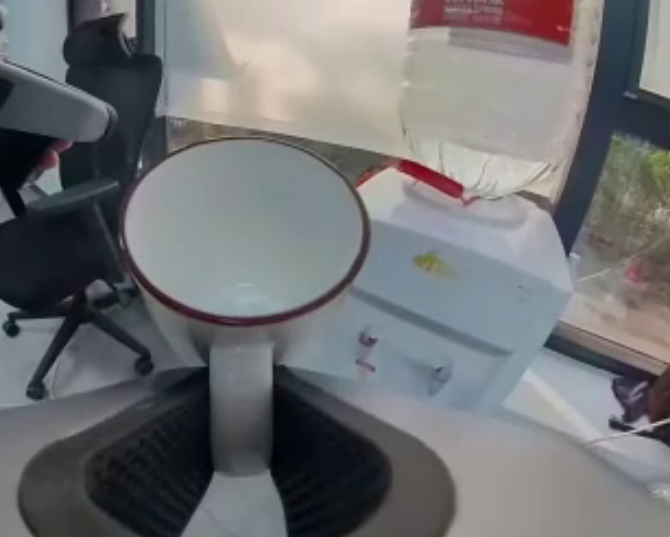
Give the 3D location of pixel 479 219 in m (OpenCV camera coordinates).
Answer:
(0.188, -0.058, 0.424)

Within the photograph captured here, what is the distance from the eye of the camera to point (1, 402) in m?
0.747

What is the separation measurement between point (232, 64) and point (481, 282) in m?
1.223

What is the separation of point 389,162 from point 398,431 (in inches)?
40.72

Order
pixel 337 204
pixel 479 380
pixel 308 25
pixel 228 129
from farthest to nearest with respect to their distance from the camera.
1. pixel 228 129
2. pixel 308 25
3. pixel 479 380
4. pixel 337 204

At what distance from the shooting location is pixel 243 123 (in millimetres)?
1206

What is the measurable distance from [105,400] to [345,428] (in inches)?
2.38

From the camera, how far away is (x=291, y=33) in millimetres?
945

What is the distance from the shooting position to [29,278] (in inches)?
26.01

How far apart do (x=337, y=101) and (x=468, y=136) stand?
0.766 meters

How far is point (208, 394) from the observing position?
0.304 ft

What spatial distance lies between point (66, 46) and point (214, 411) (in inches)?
53.34

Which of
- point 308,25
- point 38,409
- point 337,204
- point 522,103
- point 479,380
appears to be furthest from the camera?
point 308,25

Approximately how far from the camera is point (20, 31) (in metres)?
1.209

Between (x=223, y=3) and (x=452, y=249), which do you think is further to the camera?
(x=223, y=3)

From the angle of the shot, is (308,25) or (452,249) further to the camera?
(308,25)

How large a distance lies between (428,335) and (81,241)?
972 mm

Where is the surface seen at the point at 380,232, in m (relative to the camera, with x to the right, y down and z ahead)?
(0.057, -0.043, 0.412)

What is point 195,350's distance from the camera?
0.100 m

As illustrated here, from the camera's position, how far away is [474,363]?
0.448 m

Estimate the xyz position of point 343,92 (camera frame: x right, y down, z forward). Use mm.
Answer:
(48, -562, 978)

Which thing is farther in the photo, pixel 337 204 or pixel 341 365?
pixel 341 365

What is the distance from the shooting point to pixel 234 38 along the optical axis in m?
1.033
